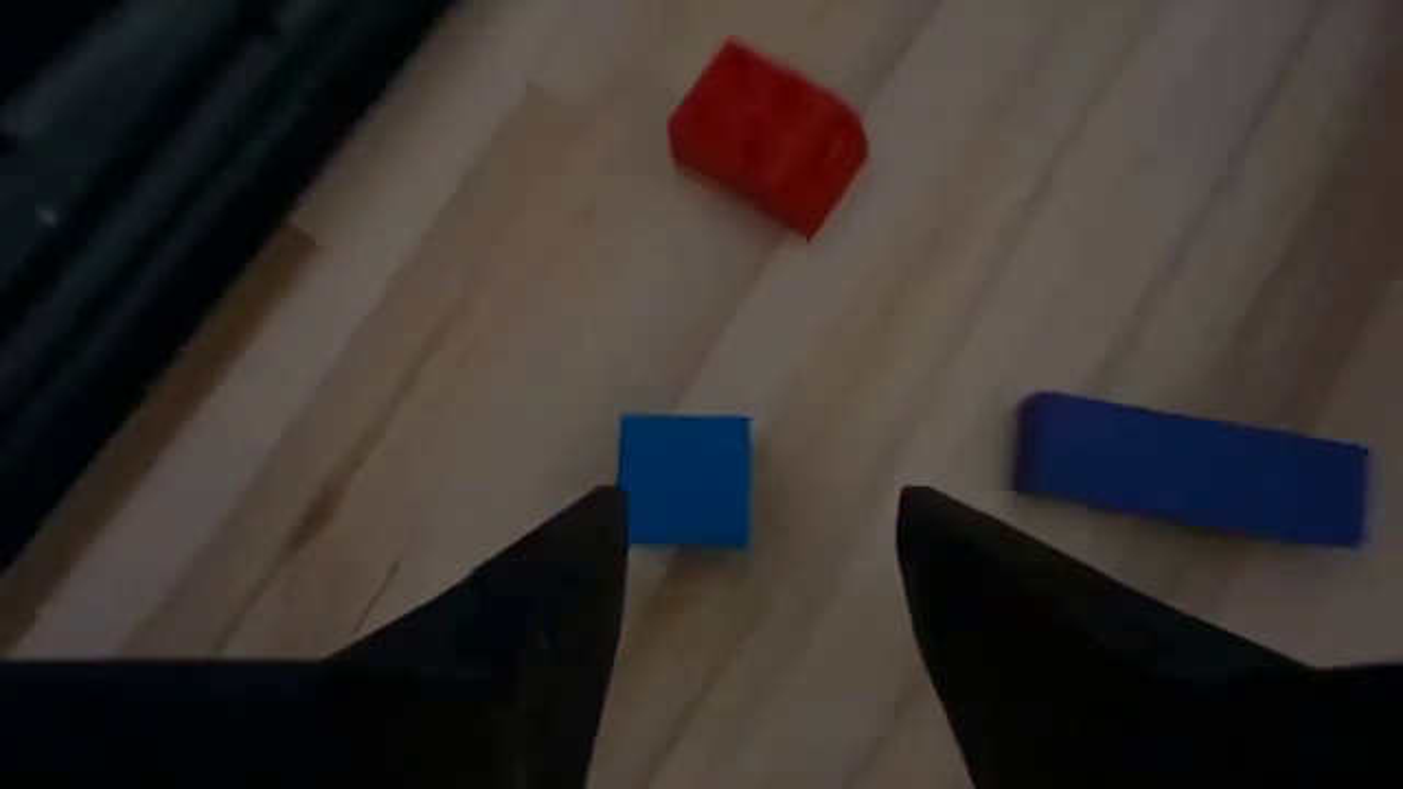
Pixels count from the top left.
A gripper closing on the red block located at (768, 132) needs an opening of about 4.8 cm.
The blue bar located at (1191, 467) has a depth from the camera of 16.1 cm.
Of the small blue cube located at (685, 478) and the red block located at (768, 132), the camera is farther from the red block.
